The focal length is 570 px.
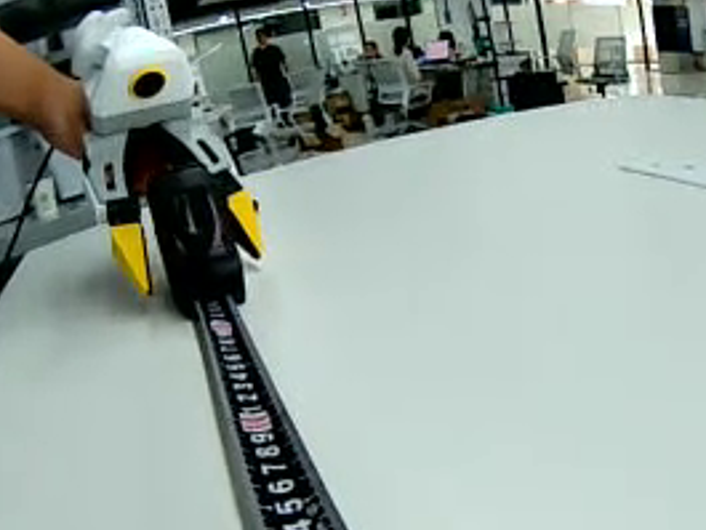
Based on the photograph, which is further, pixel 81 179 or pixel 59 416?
pixel 81 179

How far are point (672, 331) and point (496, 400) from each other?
0.090m

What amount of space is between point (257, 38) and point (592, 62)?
11.647 ft

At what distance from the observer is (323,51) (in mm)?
5780

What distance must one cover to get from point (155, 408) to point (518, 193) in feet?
1.083

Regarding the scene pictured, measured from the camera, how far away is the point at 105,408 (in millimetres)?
240

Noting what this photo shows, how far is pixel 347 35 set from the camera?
580.9 centimetres

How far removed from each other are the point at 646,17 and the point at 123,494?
6.920 m

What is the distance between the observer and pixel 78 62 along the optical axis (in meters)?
0.344

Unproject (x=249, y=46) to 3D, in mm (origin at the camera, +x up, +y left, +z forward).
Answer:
(2385, 1099, 5727)

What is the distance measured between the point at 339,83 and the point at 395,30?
2.826ft

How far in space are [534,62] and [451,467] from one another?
6.013m

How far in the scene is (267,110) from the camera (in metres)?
5.360

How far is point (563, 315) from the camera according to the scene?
24.6 cm

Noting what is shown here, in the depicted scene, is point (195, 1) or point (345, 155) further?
point (195, 1)

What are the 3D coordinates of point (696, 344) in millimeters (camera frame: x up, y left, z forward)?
(-30, -142, 200)

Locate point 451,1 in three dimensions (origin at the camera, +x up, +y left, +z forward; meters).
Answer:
(2.853, -1.065, 5.548)

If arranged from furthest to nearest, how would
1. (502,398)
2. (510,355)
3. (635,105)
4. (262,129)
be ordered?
(262,129) → (635,105) → (510,355) → (502,398)

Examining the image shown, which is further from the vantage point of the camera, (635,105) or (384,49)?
(384,49)

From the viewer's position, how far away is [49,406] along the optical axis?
0.252m

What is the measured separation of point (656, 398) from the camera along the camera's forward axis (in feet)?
0.577

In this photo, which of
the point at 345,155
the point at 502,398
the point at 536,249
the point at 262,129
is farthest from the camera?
the point at 262,129

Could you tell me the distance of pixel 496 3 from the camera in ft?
18.292
